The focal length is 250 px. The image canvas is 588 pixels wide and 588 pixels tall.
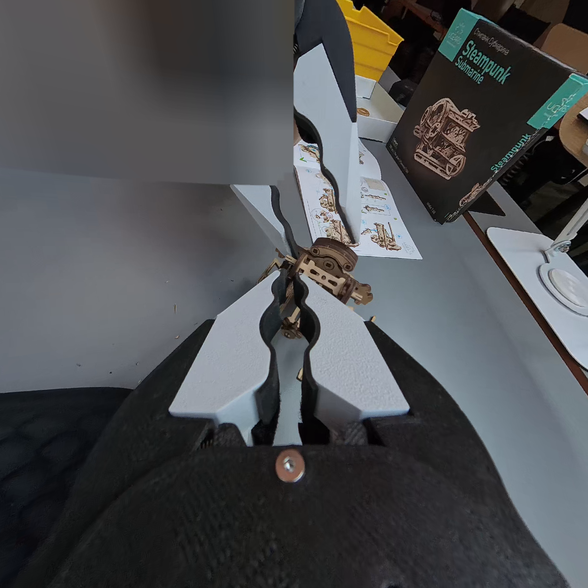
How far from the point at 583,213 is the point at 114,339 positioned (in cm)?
53.8

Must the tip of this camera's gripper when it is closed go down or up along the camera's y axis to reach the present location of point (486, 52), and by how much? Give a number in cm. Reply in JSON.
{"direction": "up", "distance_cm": 26.1}

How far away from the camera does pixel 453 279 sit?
29.9 cm

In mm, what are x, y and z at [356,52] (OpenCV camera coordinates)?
(120, -467, 477)

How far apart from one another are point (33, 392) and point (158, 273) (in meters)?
0.101

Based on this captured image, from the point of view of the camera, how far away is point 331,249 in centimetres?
15.4

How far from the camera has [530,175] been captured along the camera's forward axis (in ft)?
5.907

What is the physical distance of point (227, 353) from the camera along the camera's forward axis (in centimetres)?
8.1

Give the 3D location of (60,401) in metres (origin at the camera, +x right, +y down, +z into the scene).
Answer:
(-0.120, 0.055, 0.127)

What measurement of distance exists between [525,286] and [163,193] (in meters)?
0.451

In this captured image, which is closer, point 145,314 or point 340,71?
point 340,71

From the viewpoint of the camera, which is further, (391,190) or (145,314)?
(391,190)

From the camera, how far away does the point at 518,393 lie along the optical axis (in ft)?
0.772

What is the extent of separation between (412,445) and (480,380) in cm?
23.3

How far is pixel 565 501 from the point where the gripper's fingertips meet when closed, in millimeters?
278

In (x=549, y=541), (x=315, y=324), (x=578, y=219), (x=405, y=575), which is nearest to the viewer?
(x=405, y=575)

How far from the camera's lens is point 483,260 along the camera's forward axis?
338 mm

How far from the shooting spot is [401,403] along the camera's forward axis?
0.066 metres

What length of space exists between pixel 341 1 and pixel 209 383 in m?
0.831

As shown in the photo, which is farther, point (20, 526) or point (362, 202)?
point (362, 202)

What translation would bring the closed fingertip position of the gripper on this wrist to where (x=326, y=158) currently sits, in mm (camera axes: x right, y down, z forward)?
(19, -62, -16)

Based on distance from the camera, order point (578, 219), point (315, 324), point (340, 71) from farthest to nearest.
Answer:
point (578, 219) > point (340, 71) > point (315, 324)

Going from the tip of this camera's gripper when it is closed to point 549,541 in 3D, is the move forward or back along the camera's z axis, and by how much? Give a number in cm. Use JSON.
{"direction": "forward", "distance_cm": 2.0}

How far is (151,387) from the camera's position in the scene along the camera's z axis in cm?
7.0

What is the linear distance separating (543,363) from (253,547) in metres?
0.357

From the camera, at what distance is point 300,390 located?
182 mm

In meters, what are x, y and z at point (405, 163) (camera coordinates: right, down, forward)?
(0.181, -0.213, 0.403)
